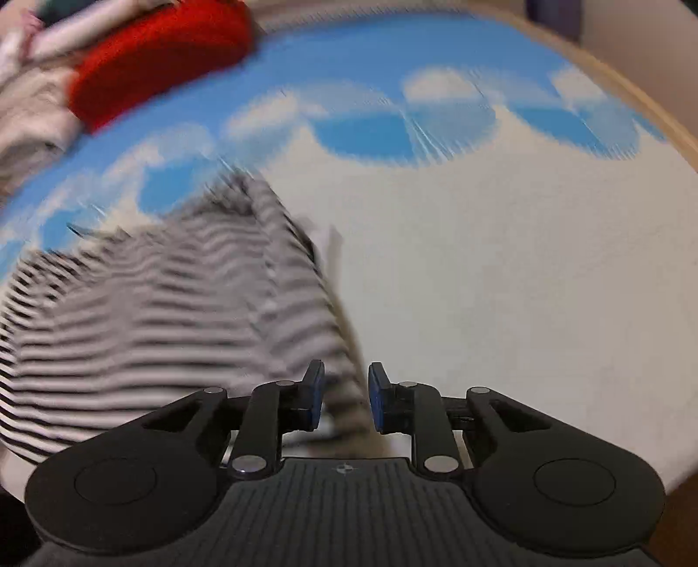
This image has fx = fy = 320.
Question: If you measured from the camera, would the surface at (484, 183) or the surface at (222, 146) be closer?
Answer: The surface at (484, 183)

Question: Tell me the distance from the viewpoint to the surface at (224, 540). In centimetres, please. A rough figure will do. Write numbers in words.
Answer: Four centimetres

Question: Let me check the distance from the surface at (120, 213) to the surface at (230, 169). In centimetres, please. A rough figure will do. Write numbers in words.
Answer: Twenty centimetres

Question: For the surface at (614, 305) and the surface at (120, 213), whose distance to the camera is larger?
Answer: The surface at (120, 213)

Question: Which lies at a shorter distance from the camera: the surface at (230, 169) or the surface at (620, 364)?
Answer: The surface at (620, 364)

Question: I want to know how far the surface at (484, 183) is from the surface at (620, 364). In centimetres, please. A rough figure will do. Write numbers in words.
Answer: Twenty-two centimetres

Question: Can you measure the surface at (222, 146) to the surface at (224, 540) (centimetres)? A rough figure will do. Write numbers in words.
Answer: Fifty-one centimetres

